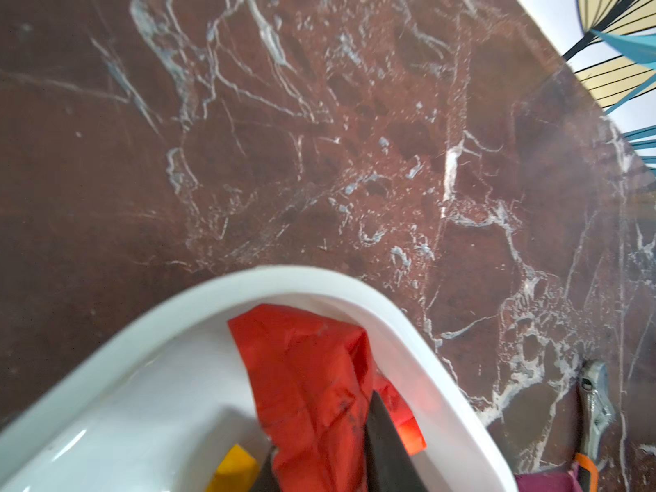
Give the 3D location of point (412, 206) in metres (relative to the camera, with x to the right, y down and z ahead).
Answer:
(0.051, -0.023, 0.166)

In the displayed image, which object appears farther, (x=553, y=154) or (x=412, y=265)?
(x=553, y=154)

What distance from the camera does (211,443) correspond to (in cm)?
11.2

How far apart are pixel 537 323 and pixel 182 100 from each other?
284 mm

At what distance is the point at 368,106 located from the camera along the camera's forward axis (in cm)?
15.3

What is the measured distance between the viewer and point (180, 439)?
10.7cm

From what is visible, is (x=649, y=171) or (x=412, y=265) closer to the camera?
(x=412, y=265)

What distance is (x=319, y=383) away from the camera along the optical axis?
0.072m

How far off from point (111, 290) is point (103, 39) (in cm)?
8.5

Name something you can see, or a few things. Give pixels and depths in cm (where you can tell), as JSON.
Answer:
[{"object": "red tea bag", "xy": [308, 374]}, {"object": "orange-handled wrench", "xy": [593, 400], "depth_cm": 24.5}]

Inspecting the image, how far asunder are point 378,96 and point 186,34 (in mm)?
96

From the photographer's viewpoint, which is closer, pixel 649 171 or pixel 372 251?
pixel 372 251

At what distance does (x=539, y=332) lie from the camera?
22.7 centimetres

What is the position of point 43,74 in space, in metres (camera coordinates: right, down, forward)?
(-0.095, -0.054, 0.094)

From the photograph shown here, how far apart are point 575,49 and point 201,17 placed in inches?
14.24

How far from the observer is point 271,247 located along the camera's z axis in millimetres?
127

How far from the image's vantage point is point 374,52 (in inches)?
6.10

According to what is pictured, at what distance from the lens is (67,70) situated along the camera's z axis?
0.318 feet
